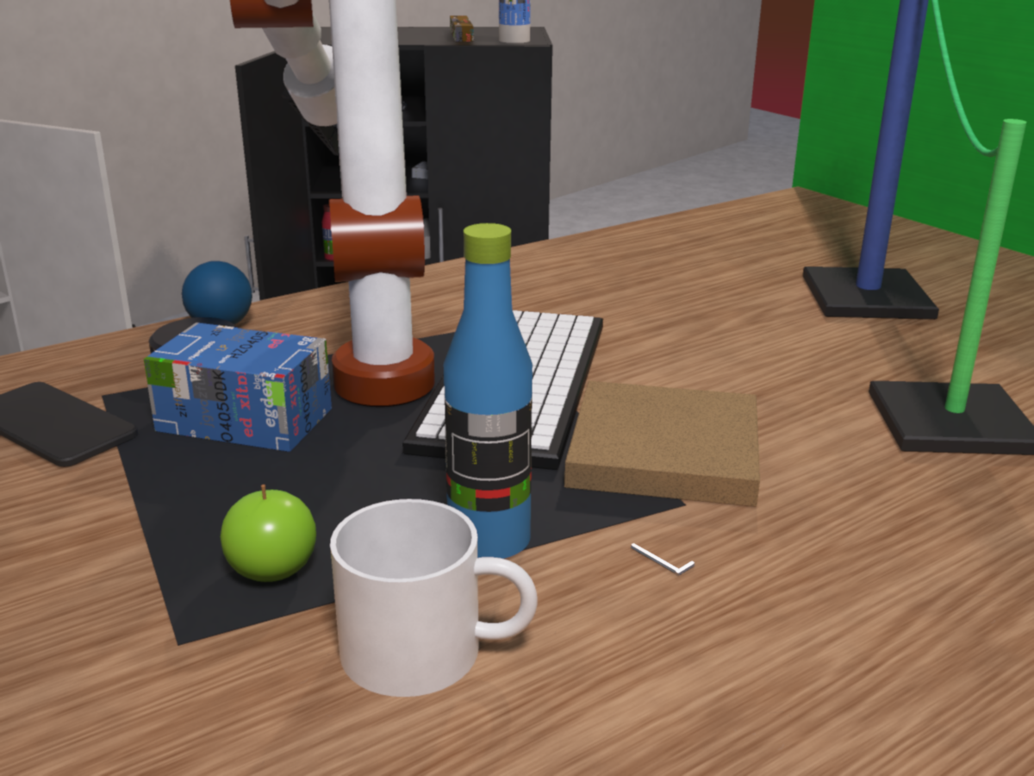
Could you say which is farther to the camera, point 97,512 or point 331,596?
point 97,512

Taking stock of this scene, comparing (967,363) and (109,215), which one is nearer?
(967,363)

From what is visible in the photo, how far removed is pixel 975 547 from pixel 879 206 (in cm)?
50.0

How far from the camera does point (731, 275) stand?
128.0 cm

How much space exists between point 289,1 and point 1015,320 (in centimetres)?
82.8

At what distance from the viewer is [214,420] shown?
893mm

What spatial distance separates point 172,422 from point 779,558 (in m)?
0.51

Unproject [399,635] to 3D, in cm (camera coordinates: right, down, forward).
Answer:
(-6.7, 14.1, 60.7)

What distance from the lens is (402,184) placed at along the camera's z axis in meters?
0.92

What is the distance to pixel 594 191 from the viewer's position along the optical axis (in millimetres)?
4711

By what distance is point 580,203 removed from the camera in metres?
4.54

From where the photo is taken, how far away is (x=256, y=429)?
0.89 metres

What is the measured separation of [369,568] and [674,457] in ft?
0.90

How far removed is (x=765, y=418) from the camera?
947mm

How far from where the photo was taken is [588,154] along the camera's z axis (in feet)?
15.38

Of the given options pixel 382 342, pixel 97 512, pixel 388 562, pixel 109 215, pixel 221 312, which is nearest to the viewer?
pixel 388 562

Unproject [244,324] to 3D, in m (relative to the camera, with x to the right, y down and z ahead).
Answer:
(-0.290, -0.067, 1.134)
